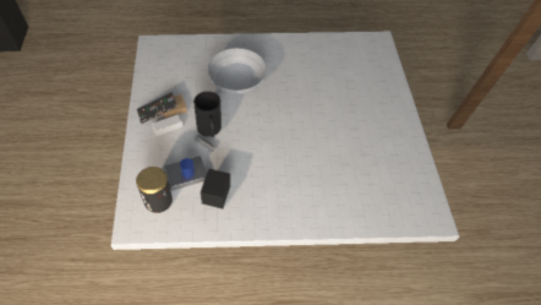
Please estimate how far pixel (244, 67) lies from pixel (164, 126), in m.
0.34
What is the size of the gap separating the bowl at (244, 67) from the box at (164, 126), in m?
0.14
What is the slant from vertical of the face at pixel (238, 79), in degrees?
89
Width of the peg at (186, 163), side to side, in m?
0.04
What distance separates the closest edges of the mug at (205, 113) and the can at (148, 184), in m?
0.19
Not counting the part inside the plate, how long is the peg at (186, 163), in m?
0.04
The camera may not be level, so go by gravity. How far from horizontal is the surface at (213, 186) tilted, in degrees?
0
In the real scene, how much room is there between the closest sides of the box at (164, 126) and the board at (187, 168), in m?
0.12
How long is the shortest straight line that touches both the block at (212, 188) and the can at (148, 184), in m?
0.07
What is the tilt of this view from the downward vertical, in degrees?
36
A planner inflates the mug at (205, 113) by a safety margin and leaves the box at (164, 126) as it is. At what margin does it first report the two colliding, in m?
0.04
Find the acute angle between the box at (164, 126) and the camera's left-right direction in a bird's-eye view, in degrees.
29
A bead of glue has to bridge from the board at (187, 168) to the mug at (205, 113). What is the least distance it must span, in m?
0.06
